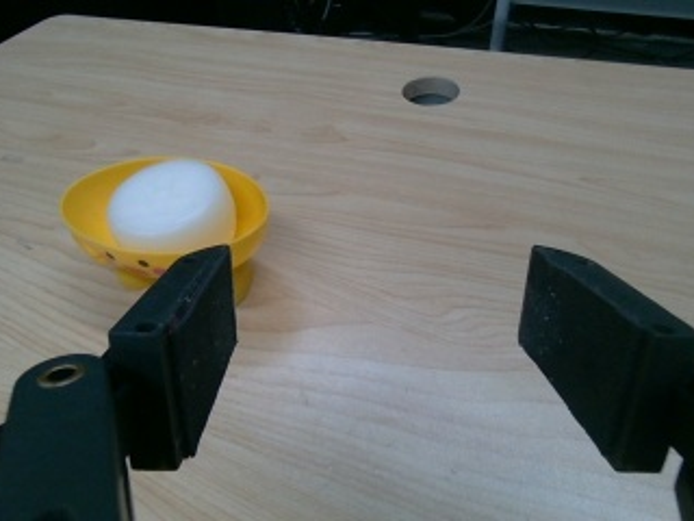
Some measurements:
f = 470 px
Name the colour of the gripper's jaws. Black
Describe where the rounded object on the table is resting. The white rounded object is in the yellow bowl.
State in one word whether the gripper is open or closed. Open
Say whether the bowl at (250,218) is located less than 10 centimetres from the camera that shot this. No
